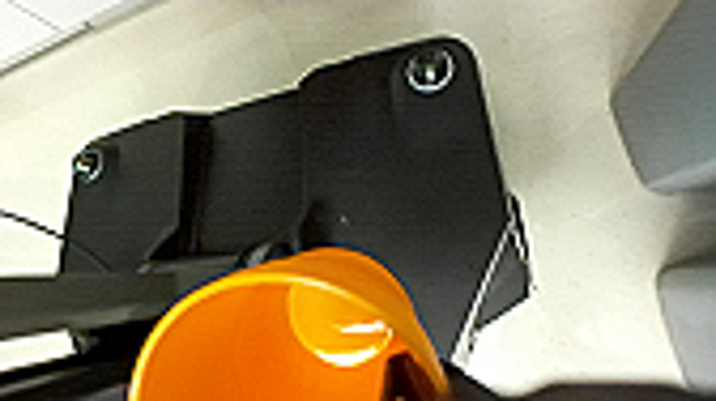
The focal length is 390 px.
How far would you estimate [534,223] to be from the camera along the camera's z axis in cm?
66.4

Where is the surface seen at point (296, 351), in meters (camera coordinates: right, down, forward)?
(-0.025, 0.062, 0.158)

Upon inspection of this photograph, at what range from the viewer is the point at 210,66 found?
0.944m

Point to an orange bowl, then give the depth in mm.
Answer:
(287, 343), 157 mm

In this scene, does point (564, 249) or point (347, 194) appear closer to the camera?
point (347, 194)

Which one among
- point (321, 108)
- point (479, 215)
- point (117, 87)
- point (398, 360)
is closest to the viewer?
point (398, 360)

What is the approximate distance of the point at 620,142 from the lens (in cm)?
64.8

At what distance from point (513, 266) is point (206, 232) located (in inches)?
15.86

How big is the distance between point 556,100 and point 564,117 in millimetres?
35

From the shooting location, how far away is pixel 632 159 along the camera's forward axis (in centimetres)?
62.2

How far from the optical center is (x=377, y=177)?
0.453 meters

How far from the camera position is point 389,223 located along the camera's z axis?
0.433m

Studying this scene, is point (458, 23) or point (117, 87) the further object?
point (117, 87)

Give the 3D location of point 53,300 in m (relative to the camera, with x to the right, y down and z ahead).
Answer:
(-0.173, 0.057, 0.218)

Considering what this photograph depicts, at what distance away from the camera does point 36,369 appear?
252 mm

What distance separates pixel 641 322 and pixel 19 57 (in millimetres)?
1594

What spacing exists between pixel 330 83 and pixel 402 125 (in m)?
0.120

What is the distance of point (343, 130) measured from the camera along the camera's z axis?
0.483 m
